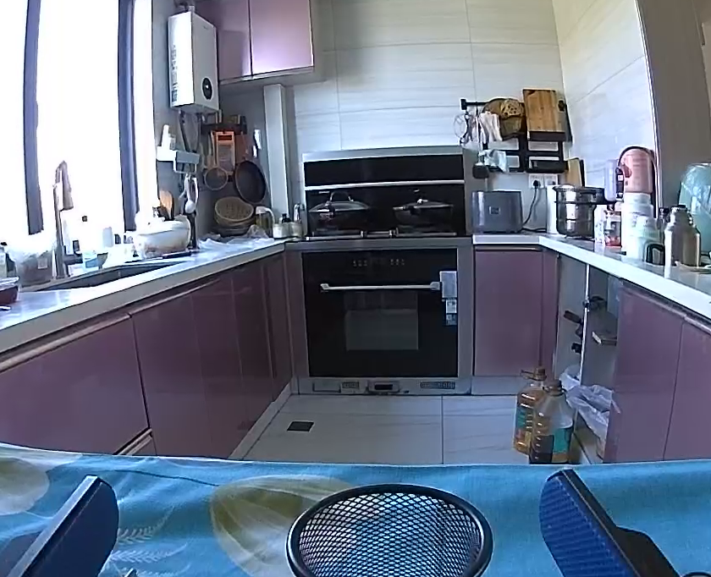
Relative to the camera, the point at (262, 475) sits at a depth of 1.3 ft.
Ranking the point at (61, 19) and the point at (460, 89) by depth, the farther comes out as the point at (460, 89).
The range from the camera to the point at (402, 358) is 8.3 ft.
